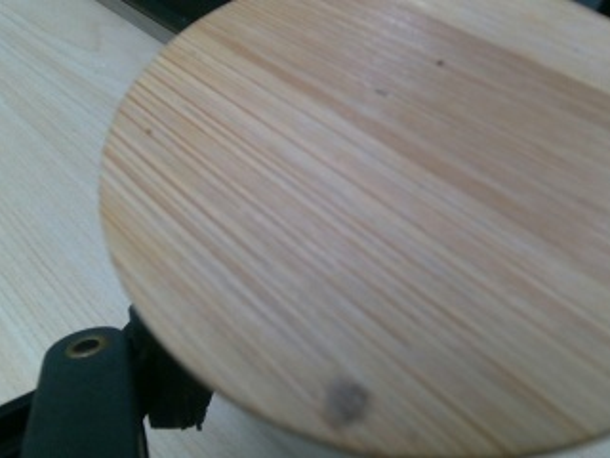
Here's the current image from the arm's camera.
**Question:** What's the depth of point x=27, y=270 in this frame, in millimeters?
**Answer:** 149

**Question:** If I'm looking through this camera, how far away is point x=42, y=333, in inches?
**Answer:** 5.3

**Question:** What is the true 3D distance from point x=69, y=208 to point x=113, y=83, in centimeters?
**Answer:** 7.3

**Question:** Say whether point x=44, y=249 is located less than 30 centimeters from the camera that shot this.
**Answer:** Yes.

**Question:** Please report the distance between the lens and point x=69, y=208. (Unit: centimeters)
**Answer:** 16.2

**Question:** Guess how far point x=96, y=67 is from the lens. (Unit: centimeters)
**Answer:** 20.9

